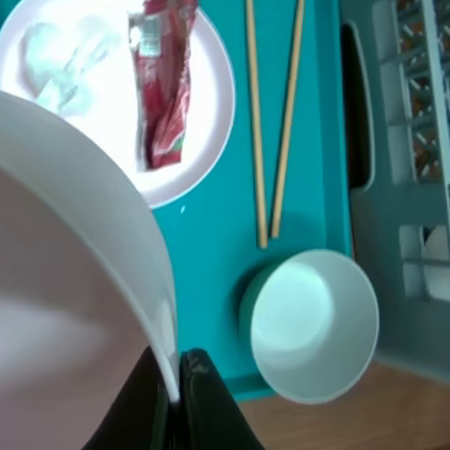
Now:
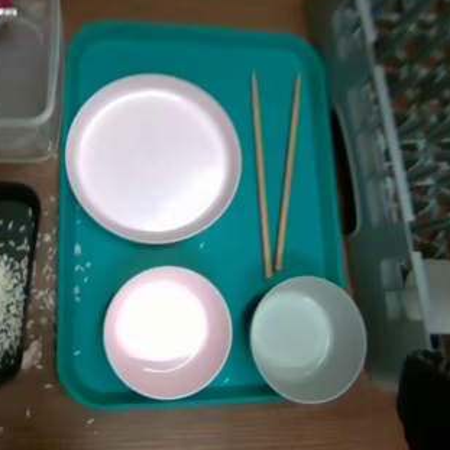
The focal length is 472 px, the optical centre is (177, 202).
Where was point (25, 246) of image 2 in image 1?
out of view
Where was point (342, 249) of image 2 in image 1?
[347, 207]
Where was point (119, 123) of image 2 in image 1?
[67, 39]
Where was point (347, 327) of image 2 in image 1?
[359, 310]
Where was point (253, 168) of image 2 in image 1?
[247, 105]
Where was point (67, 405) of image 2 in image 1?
hidden
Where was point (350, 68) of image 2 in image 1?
out of view
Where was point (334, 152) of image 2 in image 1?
[344, 85]
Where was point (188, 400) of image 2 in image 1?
hidden
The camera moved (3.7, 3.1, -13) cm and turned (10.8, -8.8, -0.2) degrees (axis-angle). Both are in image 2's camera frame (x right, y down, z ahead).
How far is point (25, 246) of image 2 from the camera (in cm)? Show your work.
In image 1: out of view, so can't triangulate
Depth by eye ≈ 47.4 cm
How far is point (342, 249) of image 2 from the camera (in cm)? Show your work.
In image 1: (347, 207)
Lens distortion: small
With the camera's turn undone = (347, 207) rotated by (-10.8, 8.8, 0.2) degrees = (439, 302)
Shift in x = 439 − 342 = 97 px
Pixels from centre = 439 − 177 = 262 px
Depth = (focal length × move right − pixels from centre × move ahead) / shift = (472 × 3.7 − 262 × (-13)) / 97 = (1746.4 − (-3406)) / 97 = 5152.4 / 97 = 53.1 cm
